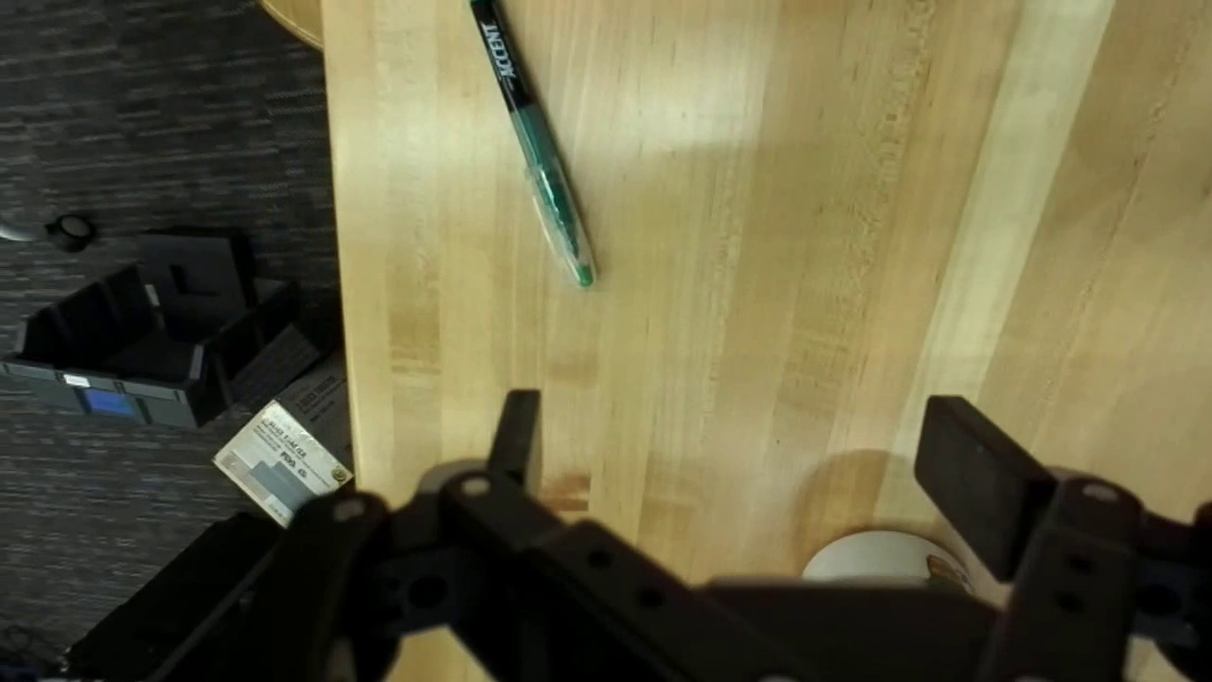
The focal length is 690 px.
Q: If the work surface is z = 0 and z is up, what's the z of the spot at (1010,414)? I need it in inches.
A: 0.0
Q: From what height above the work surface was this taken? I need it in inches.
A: 11.0
